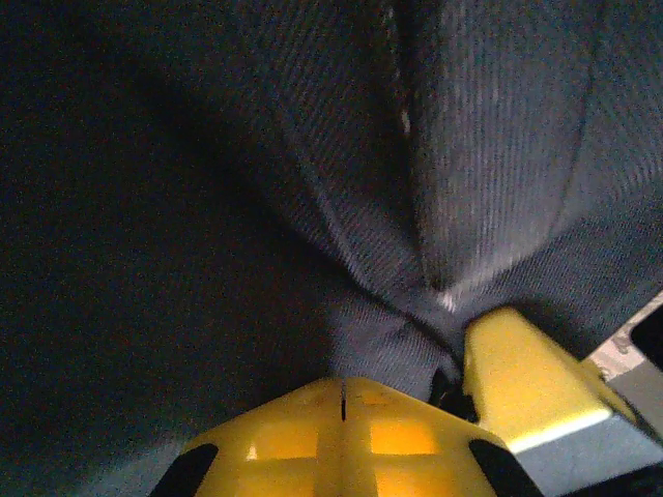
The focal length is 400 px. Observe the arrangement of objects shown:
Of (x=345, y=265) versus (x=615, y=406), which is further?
(x=615, y=406)

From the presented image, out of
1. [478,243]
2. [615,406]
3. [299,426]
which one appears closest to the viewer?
[299,426]

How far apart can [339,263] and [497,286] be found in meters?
0.046

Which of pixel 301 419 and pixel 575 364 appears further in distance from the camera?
pixel 575 364

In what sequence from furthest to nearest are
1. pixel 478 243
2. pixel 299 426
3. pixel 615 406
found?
1. pixel 615 406
2. pixel 478 243
3. pixel 299 426

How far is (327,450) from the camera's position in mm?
62

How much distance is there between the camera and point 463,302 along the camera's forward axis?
10.8cm

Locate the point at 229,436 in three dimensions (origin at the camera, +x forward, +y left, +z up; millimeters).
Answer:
(66, 17, -31)

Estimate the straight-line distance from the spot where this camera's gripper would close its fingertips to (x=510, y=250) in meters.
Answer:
0.052

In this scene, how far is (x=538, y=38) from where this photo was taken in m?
0.064

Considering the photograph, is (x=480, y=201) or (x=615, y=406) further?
(x=615, y=406)

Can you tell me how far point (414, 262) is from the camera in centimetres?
9.5

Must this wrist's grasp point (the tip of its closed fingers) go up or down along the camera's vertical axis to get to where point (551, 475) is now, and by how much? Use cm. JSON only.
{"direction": "down", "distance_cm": 3.3}

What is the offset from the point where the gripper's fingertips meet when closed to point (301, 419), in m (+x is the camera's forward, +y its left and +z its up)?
(-0.022, 0.008, 0.004)

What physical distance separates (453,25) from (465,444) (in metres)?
0.065

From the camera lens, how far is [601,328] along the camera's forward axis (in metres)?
0.128

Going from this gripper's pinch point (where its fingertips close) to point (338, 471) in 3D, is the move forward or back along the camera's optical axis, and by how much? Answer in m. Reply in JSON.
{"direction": "back", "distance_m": 0.037}

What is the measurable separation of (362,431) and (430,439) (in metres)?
0.012

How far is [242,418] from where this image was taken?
7.2cm

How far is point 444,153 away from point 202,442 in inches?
2.60

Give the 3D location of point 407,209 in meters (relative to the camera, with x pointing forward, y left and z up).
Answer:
(0.087, -0.016, 0.008)

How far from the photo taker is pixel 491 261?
0.097m

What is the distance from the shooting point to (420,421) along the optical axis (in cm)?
7.0

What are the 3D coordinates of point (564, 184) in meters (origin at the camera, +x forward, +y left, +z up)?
(0.086, -0.049, 0.014)

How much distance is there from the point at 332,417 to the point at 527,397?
2.71 inches

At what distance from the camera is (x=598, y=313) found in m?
0.123

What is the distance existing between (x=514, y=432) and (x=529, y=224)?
60 millimetres
